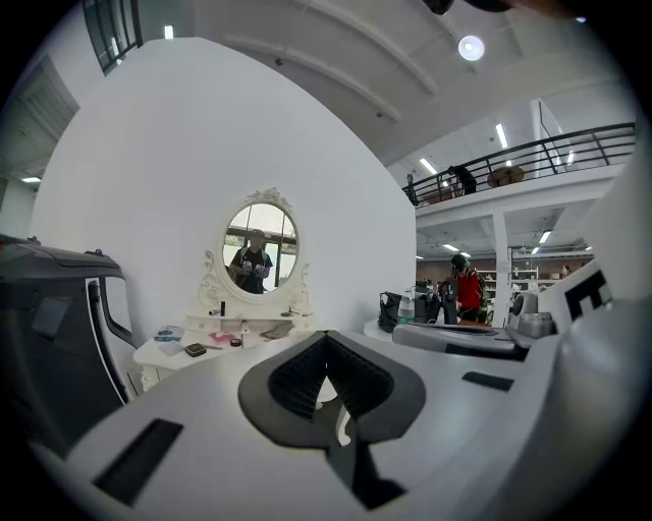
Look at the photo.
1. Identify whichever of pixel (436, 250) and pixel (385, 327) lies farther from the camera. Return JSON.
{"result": "pixel (436, 250)"}
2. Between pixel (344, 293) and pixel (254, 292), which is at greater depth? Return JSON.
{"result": "pixel (344, 293)"}
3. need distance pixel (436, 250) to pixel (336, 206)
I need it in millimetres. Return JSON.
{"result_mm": 5404}
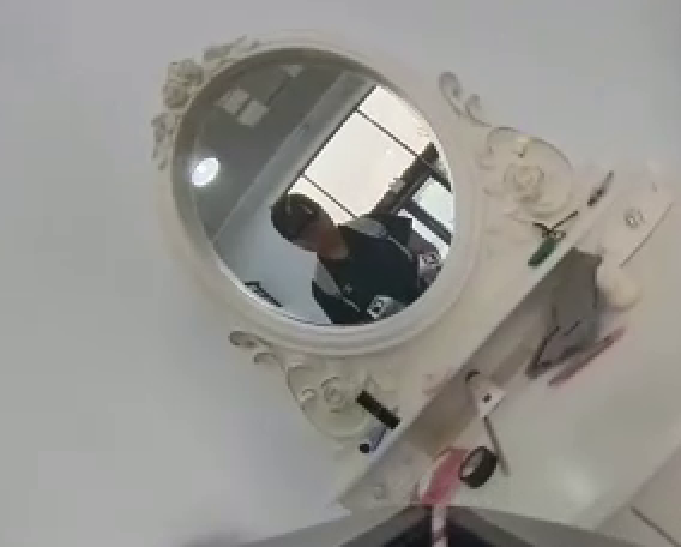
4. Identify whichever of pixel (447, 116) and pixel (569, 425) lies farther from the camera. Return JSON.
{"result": "pixel (447, 116)"}
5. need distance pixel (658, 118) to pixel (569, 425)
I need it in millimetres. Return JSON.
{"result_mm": 610}
